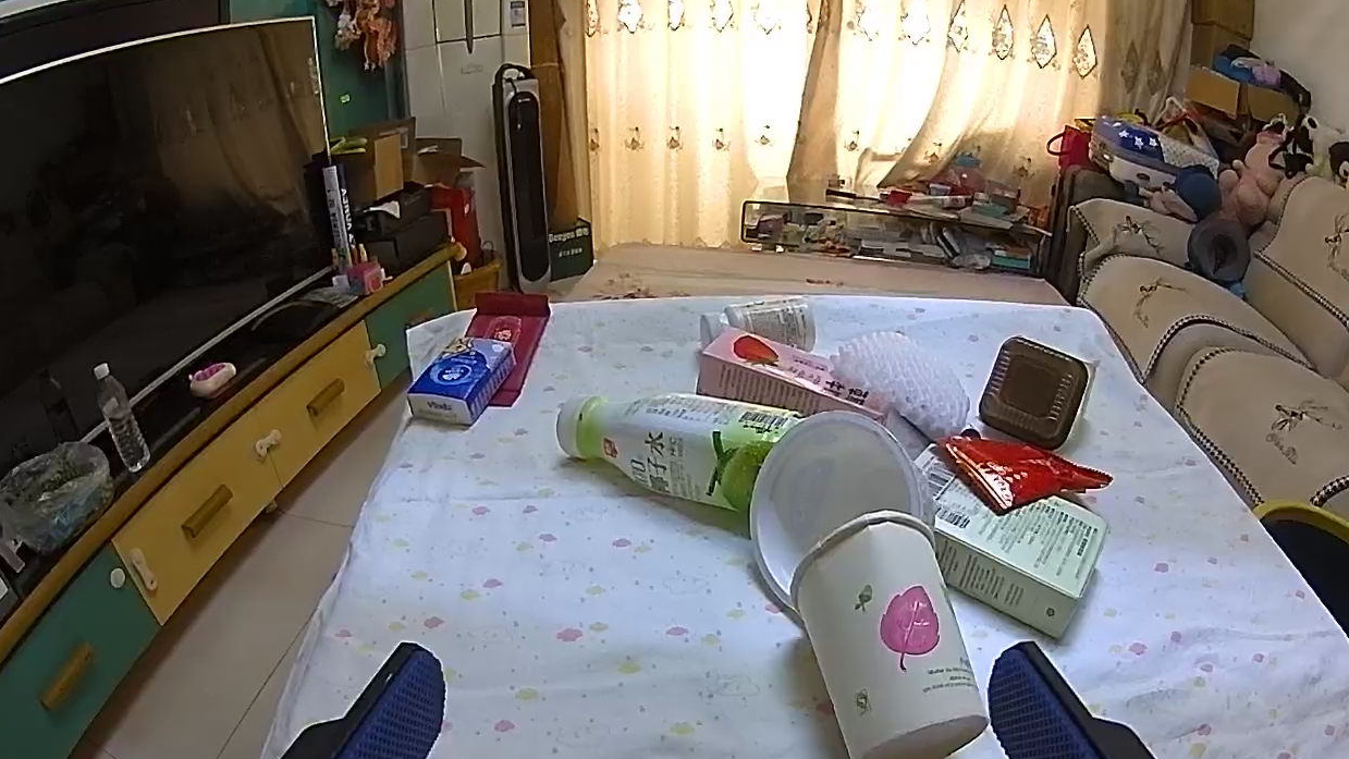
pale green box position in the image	1025,554
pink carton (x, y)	780,375
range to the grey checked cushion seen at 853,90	Can't see any grey checked cushion.
